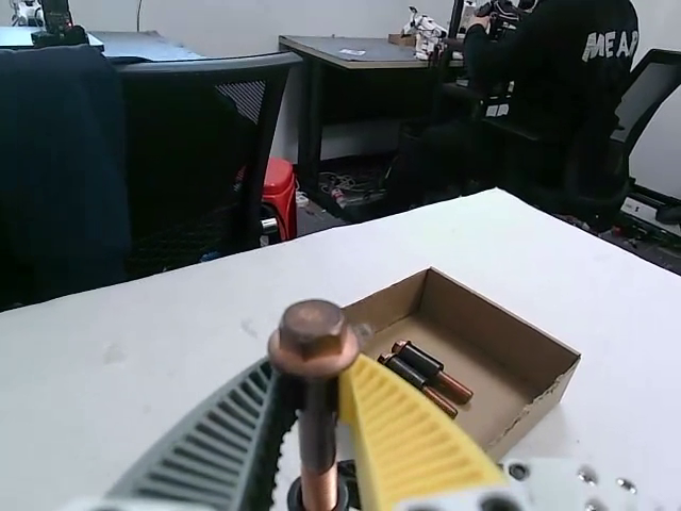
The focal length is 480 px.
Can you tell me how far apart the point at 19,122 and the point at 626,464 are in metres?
0.740

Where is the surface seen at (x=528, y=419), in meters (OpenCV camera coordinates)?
(0.158, 0.137, 0.409)

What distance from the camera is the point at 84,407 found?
420mm

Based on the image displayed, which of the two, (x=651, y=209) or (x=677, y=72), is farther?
(x=651, y=209)

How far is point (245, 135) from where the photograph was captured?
0.842 meters

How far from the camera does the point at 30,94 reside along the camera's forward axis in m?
0.572

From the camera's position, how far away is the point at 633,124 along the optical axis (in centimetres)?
181.2

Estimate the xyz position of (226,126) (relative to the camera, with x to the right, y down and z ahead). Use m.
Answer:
(-0.192, -0.219, 0.797)

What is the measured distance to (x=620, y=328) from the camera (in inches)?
23.08

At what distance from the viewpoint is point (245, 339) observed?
513 mm

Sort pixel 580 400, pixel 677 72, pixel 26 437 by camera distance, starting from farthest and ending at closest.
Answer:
pixel 677 72
pixel 580 400
pixel 26 437

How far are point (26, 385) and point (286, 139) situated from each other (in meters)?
2.368

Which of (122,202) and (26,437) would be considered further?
(122,202)

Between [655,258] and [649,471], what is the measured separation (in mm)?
2294

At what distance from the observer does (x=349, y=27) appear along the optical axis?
2.717 m

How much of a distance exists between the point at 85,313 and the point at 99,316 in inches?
0.68

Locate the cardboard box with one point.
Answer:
(537, 393)

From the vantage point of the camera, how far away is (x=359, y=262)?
0.659 m
